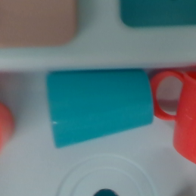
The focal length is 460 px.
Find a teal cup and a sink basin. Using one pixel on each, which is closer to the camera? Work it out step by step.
Teal cup: pixel (98, 106), depth ~ 23.6 cm
Sink basin: pixel (32, 160), depth ~ 27.0 cm
Depths: 23.6 < 27.0
Closer to the camera: teal cup
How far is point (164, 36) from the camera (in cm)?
20.8
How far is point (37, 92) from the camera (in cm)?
26.6
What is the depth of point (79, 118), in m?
0.234
